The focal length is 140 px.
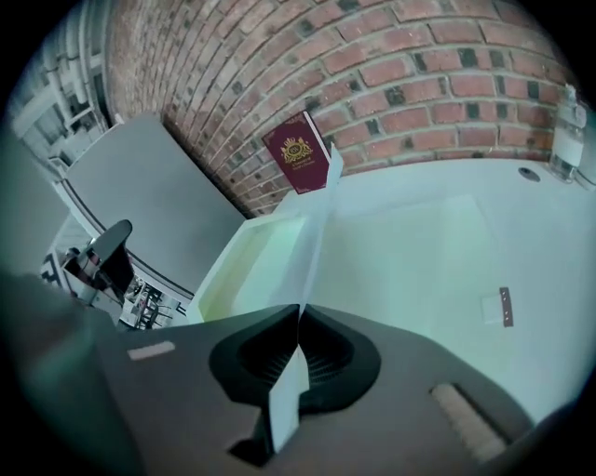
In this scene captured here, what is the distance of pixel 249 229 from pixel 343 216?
262 mm

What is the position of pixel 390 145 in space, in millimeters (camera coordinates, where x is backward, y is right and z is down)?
(-278, 225, -224)

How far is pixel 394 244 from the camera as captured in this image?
20.1 cm

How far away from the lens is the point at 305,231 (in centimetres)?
32.0

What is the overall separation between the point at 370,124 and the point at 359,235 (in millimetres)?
271

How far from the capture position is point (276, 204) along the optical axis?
670 mm

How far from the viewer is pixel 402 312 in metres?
0.139

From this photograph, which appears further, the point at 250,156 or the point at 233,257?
the point at 250,156

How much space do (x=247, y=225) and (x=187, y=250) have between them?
1.262 ft

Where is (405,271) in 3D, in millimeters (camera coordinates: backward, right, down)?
(-167, 148, 51)

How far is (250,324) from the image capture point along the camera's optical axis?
6.7cm

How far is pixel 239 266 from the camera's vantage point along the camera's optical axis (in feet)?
1.205

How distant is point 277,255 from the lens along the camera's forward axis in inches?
12.73

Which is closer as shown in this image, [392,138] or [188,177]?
[392,138]

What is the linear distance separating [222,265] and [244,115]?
464mm

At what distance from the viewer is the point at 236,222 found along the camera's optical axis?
0.728 meters

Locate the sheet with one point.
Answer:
(321, 218)
